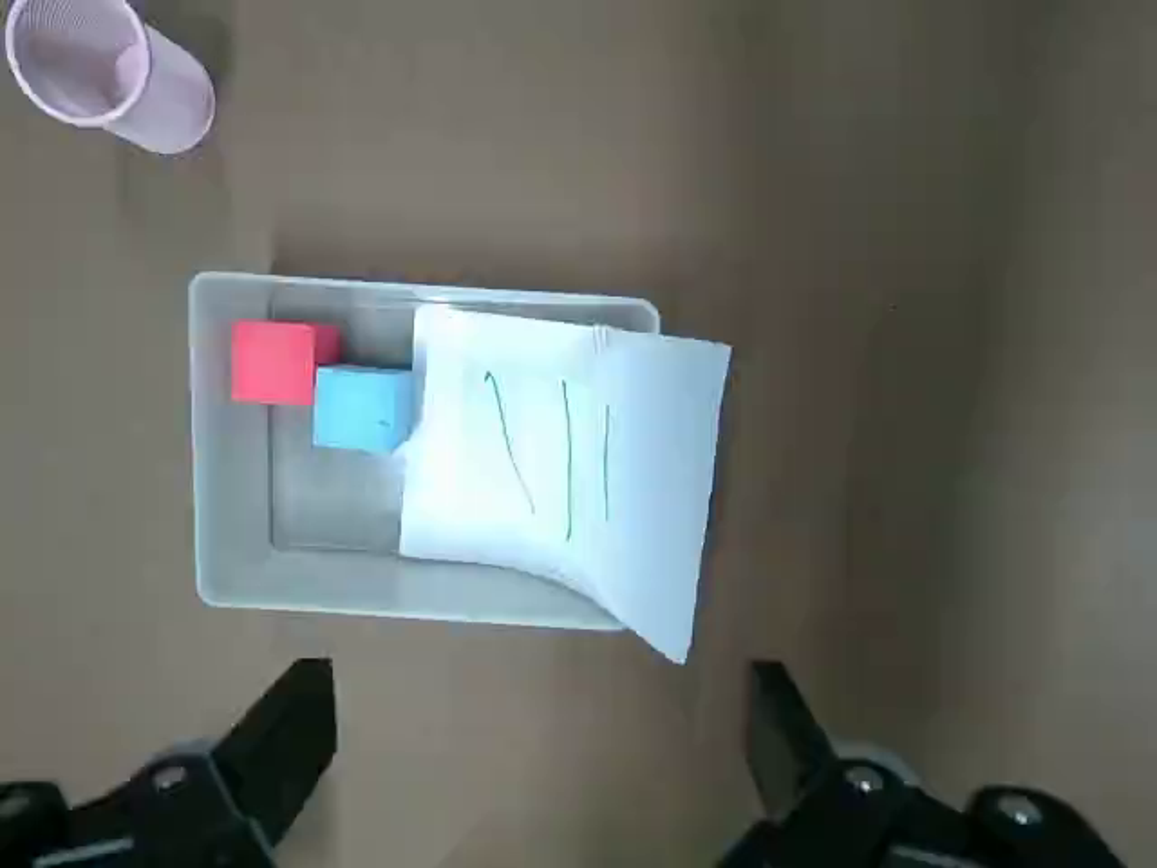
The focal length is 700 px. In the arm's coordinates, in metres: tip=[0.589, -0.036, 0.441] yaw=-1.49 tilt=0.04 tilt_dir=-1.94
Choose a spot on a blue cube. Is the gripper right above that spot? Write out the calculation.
Blue cube: at (360, 407)
Going straight down, the gripper lands at: (563, 429)
Offset right in the picture: about -0.152 m
Offset up in the picture: about 0.025 m
Picture right, in the arm's axes = (cos(yaw), sin(yaw)) = (cos(-1.49), sin(-1.49)) = (0.081, -0.997)
Picture up, in the arm's axes = (-sin(yaw), cos(yaw)) = (0.997, 0.081)
Move = offset right * picture right + offset up * picture up = -0.152 * (0.081, -0.997) + 0.025 * (0.997, 0.081) = (0.013, 0.154) m
New position = tip + move = (0.589, -0.036) + (0.013, 0.154) = (0.602, 0.118) m
Length of the move = sqrt(0.013^2 + 0.154^2) = 0.155 m
Lined up (within 0.02 m)? 0.155 >= 0.02, so no
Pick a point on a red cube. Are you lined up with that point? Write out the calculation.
Red cube: at (273, 360)
Going straight down, the gripper lands at: (563, 429)
Offset right in the picture: about -0.214 m
Offset up in the picture: about 0.060 m
Picture right, in the arm's axes = (cos(yaw), sin(yaw)) = (cos(-1.49), sin(-1.49)) = (0.081, -0.997)
Picture up, in the arm's axes = (-sin(yaw), cos(yaw)) = (0.997, 0.081)
Move = offset right * picture right + offset up * picture up = -0.214 * (0.081, -0.997) + 0.060 * (0.997, 0.081) = (0.042, 0.218) m
New position = tip + move = (0.589, -0.036) + (0.042, 0.218) = (0.631, 0.182) m
Length of the move = sqrt(0.042^2 + 0.218^2) = 0.222 m
Lined up (within 0.02 m)? 0.222 >= 0.02, so no
